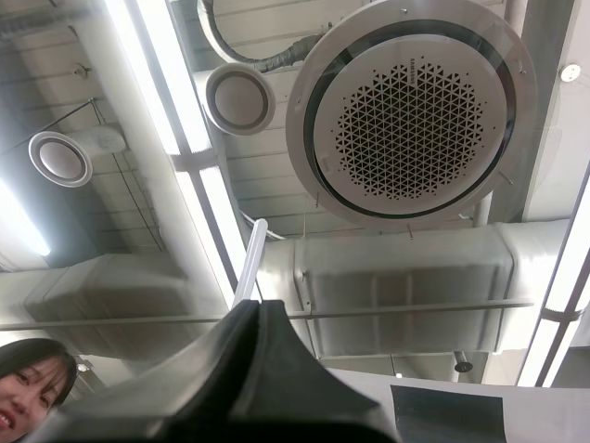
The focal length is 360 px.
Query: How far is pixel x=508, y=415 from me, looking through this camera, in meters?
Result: 0.49 m
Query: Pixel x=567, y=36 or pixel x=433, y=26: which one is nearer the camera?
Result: pixel x=433, y=26
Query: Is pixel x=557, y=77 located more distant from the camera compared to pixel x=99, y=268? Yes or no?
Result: no
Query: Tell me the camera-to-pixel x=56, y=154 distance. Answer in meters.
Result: 1.69 m
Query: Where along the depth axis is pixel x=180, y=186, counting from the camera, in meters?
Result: 1.71 m
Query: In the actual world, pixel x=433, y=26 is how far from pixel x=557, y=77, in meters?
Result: 0.94 m
